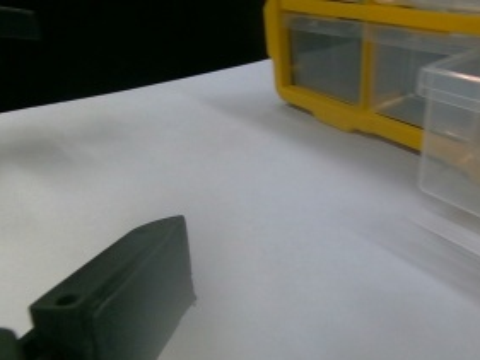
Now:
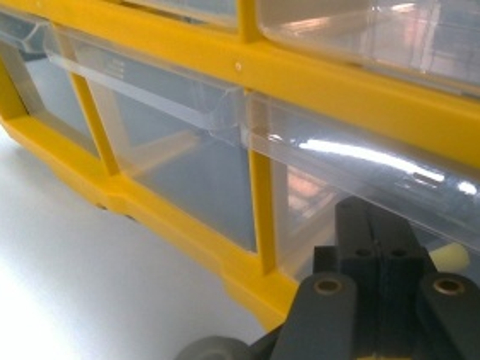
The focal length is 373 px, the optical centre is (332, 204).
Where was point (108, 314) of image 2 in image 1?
[379, 171]
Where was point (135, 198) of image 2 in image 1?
[381, 120]
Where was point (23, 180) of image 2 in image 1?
[294, 119]
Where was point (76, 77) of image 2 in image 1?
[364, 50]
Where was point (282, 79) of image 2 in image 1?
out of view
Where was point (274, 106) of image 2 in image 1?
out of view
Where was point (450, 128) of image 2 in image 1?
out of view
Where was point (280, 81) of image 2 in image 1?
out of view
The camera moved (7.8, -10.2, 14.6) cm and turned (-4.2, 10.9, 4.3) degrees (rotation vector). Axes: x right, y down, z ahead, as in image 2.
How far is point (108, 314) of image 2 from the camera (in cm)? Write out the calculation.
Same point in image 1: (379, 171)
Lens distortion: small
Corrected for the turn = (379, 171) rotated by (4.2, -10.9, -4.3) degrees = (304, 143)
Shift in x = 304 - 108 = 196 px
Pixels from centre = 304 - 332 = -28 px
Depth = (focal length * move right - pixels from centre * move ahead) / shift = (373 * 7.8 - (-28) * 14.6) / 196 = (2909.4 - (-408.8)) / 196 = 3318.2 / 196 = 16.9 cm
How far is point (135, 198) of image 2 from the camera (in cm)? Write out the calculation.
Same point in image 1: (381, 120)
Lens distortion: small
Corrected for the turn = (381, 120) rotated by (4.2, -10.9, -4.3) degrees = (302, 90)
Shift in x = 302 - 135 = 167 px
Pixels from centre = 302 - 332 = -30 px
Depth = (focal length * move right - pixels from centre * move ahead) / shift = (373 * 7.8 - (-30) * 14.6) / 167 = (2909.4 - (-438)) / 167 = 3347.4 / 167 = 20.0 cm
